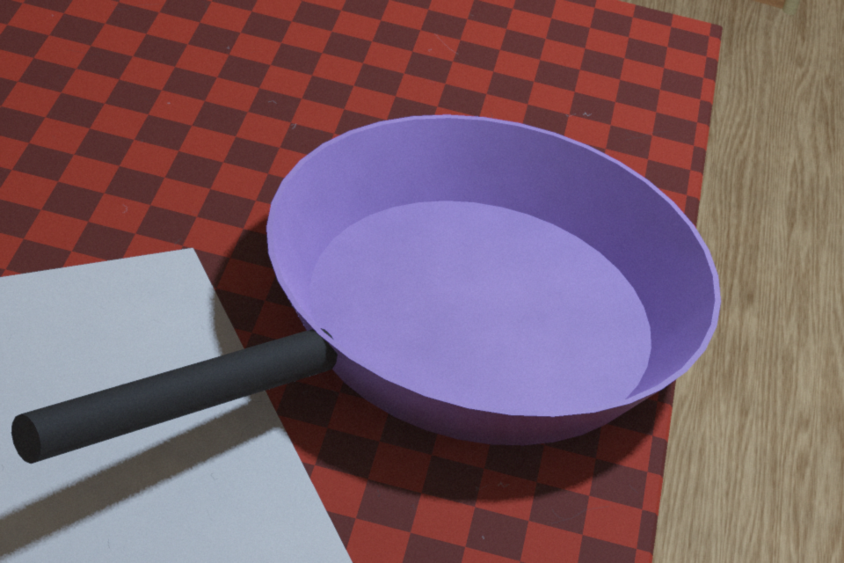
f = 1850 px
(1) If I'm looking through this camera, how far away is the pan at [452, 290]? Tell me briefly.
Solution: 99.8 cm, roughly.
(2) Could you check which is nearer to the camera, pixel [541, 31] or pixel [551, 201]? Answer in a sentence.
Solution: Pixel [551, 201] is in front.
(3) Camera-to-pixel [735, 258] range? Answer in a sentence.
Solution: Its depth is about 217.3 cm.
